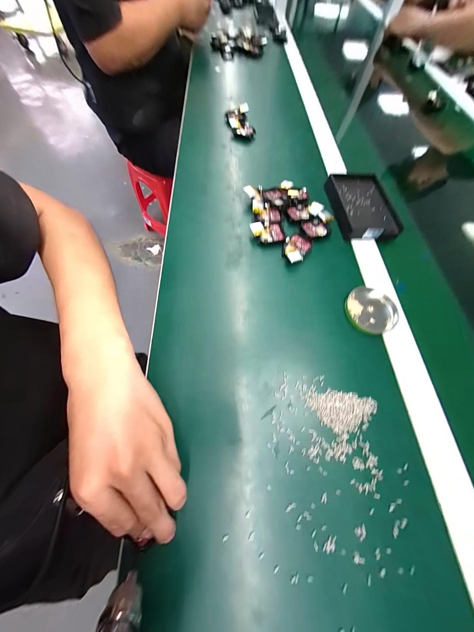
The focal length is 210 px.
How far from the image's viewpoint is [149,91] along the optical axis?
0.66 m

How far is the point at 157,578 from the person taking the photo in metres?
0.17

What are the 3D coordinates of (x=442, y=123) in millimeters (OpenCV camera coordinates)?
(762, -711, 759)

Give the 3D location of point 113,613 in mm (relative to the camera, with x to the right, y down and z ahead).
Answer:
(-76, 183, 126)

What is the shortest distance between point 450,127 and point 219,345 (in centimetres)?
120.4

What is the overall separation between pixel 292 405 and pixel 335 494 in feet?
0.28

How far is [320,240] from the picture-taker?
1.061ft

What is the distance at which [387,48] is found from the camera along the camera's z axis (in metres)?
0.80

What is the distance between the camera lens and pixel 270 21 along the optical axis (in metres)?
0.73

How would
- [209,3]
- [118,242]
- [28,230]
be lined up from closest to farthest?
1. [28,230]
2. [209,3]
3. [118,242]

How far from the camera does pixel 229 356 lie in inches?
10.04

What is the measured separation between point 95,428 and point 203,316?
6.32 inches

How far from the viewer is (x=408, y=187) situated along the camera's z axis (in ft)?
3.67

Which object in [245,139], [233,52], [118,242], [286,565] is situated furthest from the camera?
[118,242]

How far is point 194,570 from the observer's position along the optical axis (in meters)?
0.18

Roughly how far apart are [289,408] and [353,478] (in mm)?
86

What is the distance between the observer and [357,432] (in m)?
0.22

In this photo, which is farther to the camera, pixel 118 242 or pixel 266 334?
pixel 118 242

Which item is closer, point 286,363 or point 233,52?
point 286,363

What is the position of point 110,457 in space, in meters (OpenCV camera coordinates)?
(-0.089, 0.100, 0.145)

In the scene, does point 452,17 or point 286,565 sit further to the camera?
point 452,17

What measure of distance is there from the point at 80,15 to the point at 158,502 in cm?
90.6

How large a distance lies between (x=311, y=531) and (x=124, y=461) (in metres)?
0.18
